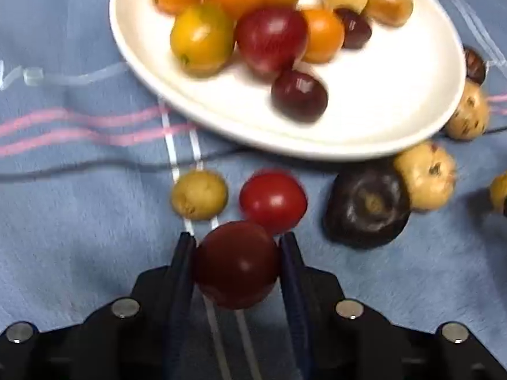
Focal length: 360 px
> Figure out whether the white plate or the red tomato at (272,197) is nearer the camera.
the red tomato
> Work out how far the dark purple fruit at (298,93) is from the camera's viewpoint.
18.4 centimeters
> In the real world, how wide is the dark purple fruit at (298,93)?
3.1 centimeters
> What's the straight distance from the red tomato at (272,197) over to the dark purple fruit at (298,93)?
5.9 centimeters
